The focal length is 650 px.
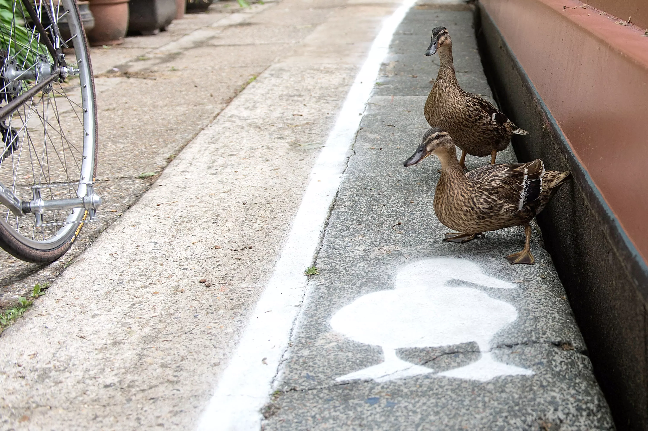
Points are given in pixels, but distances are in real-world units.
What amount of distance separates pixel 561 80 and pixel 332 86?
338cm

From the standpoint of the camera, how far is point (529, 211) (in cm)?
341

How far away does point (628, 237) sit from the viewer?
2.47 m

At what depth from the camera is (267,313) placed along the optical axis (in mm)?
3000

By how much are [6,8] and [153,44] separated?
2789 mm

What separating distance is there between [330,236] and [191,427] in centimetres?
159

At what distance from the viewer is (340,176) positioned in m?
4.60

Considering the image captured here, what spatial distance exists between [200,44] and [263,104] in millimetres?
4228

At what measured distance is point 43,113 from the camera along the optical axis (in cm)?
378

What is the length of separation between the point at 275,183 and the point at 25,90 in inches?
66.8

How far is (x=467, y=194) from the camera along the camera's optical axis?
11.1ft

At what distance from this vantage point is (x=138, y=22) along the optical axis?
10914 mm

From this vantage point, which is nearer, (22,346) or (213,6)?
(22,346)

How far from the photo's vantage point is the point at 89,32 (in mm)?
10008

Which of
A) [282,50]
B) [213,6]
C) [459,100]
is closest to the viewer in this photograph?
[459,100]

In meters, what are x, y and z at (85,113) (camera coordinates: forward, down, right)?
(4.21, -0.66, -1.55)

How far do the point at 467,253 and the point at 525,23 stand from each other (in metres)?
3.06

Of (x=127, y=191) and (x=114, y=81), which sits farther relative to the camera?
(x=114, y=81)

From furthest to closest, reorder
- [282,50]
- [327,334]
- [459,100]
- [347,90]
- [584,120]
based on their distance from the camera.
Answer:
[282,50], [347,90], [459,100], [584,120], [327,334]

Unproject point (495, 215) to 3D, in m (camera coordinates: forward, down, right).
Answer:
(3.35, 0.00, 0.89)

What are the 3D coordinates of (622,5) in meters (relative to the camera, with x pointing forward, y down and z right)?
(3.44, -1.11, 1.59)

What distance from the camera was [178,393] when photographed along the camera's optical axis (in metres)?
2.51

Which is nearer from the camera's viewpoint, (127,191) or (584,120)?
(584,120)
